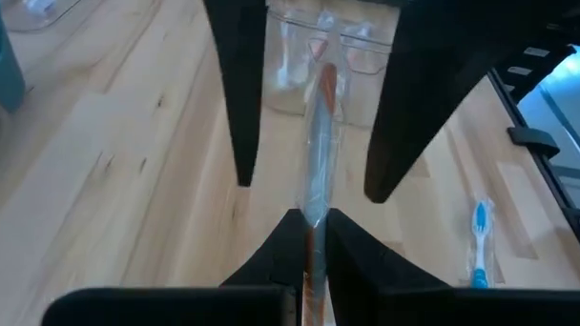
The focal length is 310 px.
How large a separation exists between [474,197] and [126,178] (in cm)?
32.7

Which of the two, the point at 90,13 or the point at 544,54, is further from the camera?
the point at 544,54

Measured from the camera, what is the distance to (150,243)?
0.228m

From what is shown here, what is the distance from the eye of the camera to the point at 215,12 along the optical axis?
7.8 cm

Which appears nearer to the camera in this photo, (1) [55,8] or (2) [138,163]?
(2) [138,163]

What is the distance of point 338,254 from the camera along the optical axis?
0.259 feet

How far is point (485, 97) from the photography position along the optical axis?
1.380 feet

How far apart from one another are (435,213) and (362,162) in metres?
0.083

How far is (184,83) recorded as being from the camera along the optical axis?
1.098 ft

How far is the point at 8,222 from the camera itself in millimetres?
219

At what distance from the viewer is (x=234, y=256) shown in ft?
0.764

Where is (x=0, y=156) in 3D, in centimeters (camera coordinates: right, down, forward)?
(-23.5, -0.5, 24.7)

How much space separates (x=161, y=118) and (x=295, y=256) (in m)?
0.270

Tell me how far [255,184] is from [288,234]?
0.636ft

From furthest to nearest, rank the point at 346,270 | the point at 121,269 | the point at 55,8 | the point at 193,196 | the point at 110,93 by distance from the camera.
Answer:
the point at 55,8 → the point at 110,93 → the point at 193,196 → the point at 121,269 → the point at 346,270

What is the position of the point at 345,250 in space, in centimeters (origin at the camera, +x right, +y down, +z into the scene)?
(1.3, 2.1, 7.4)

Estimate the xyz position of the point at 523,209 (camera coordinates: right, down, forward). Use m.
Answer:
(0.237, 0.047, 0.310)

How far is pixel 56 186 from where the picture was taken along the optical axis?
0.241 m

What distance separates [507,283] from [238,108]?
285mm

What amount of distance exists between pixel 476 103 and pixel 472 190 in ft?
0.510

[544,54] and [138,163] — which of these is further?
[544,54]

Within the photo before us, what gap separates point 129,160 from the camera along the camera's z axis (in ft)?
0.874

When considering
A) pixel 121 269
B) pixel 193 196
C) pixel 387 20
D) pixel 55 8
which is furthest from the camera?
pixel 387 20
